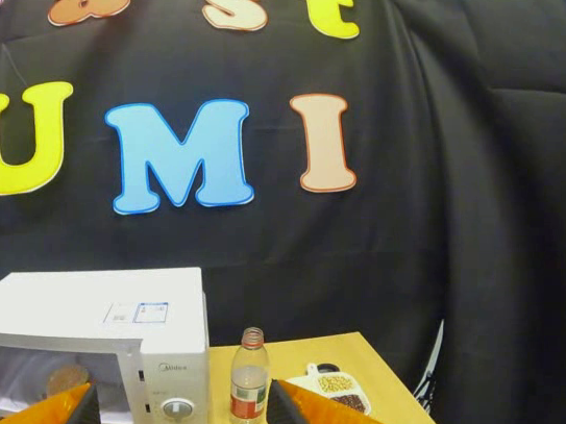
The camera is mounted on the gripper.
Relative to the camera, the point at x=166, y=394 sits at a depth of 0.352 m.
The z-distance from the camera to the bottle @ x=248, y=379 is 0.464 m.
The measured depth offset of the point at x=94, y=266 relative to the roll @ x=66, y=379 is 0.301 m.
